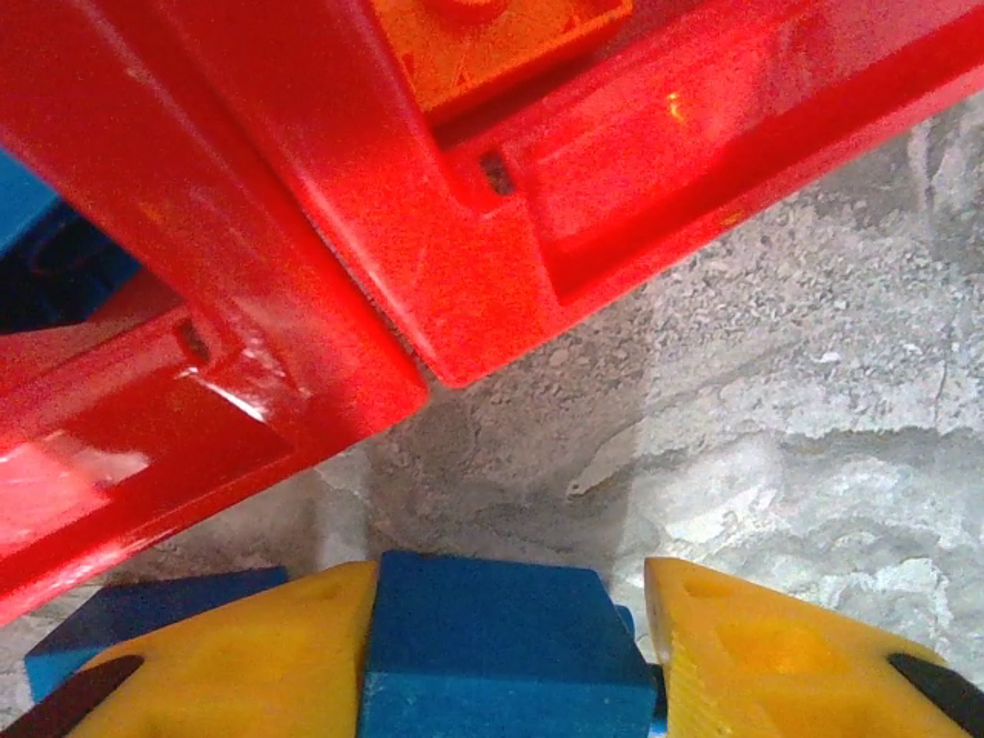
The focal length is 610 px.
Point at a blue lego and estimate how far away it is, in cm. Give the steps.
Position in the image: (486, 649)
Endpoints: (369, 644), (634, 644)
Span in the image = 634 - 369 = 265 px
True span ≈ 3.7 cm
Depth = focal length * true span / span in the image = 610 * 3.7 / 265 = 8.5 cm
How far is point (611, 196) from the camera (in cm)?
5.9
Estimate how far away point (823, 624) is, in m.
0.069
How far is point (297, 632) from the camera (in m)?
0.069
